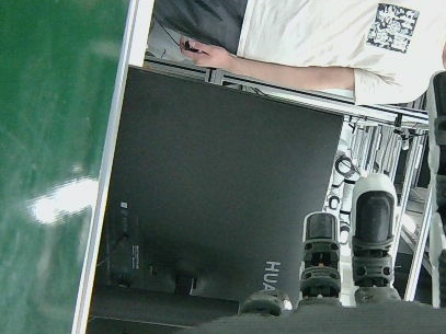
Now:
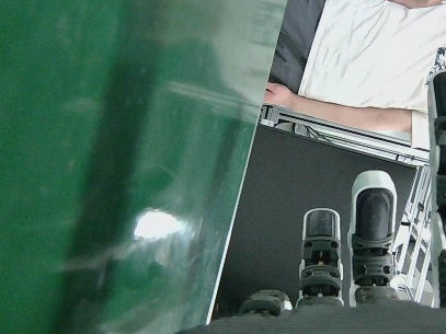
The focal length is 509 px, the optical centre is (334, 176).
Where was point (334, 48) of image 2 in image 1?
[272, 5]
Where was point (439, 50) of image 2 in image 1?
[380, 6]
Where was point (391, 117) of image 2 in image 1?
[334, 76]
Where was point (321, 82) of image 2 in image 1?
[260, 42]
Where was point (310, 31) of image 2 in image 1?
out of view
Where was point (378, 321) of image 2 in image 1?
on the gripper
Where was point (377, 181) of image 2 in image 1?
moved
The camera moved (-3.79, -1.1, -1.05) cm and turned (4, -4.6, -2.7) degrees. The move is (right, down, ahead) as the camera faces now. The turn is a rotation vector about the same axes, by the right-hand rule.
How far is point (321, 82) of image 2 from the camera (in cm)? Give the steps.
Match in image 1: (260, 42)
Lens distortion: small
Corrected for the turn = (260, 42) rotated by (-4, 4.6, 2.7) degrees = (308, 78)
Parallax in x = 308 - 321 = -13 px
Pixels from centre = 308 - 334 = -26 px
Depth = (focal length * move right - pixels from centre * move ahead) / parallax = (509 * (-3.79) - (-26) * (-1.05)) / (-13) = (-1929.11 - 27.3) / (-13) = -1956.41 / (-13) = 150.5 cm
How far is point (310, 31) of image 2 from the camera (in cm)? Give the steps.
Match in image 1: out of view, so can't triangulate
Depth: about 142.6 cm
